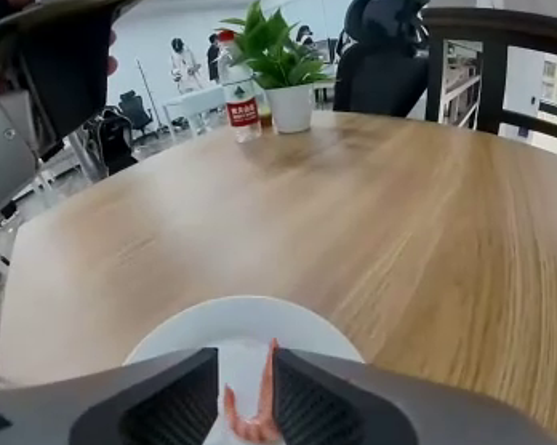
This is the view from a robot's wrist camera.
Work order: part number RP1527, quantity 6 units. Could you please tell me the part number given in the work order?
The part number given in the work order is RP1527.
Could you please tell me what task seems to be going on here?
The gripper seems to be picking up or placing a curved pinkish-orange item at a white plate.
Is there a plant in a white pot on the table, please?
Yes, there is a leafy green plant in a white pot on the table.
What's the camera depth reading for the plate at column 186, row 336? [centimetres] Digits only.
14.6
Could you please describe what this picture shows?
A gripper's dark jaws are over a white plate holding a curved pinkish-orange item on a wooden table, with a bottle, a potted plant and office furniture farther back.
